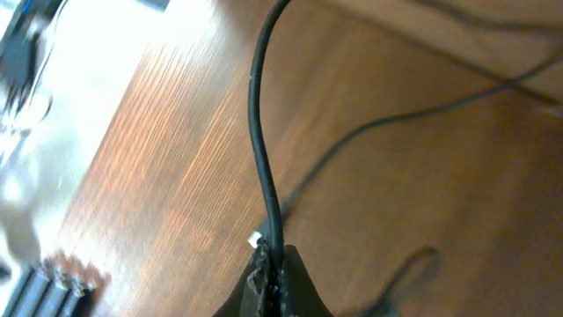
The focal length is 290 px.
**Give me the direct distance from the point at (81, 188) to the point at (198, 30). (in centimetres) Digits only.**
19.9

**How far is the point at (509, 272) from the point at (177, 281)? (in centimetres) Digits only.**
31.5

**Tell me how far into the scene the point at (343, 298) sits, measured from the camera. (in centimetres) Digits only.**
26.9

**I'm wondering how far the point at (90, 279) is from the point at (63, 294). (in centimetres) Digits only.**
2.2

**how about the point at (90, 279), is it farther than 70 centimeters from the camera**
No

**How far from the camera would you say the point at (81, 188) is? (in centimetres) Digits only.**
28.5

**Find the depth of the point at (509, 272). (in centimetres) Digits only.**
26.3

